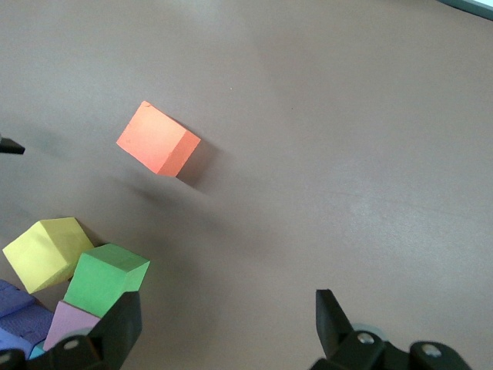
[request] In a pixel editor, which arrow, left or right, would you hold to drag a marker placed on the pink block at <71, 321> over to the orange block at <152, 138>?
[reply] Right
[request] Treating the image as a 2D array with row 0 at the bottom, is the pink block at <71, 321> in a higher-numbered row than the lime-yellow block at <43, 256>?
[reply] No
[request] If this image were rotated 180 degrees, on which side of the orange block at <152, 138> would the lime-yellow block at <43, 256> be, right or left?
[reply] Right
[request] If a gradient fades the image to black at its bottom edge, which of the orange block at <152, 138> or the green block at <108, 271> would be dimmed more?
[reply] The green block
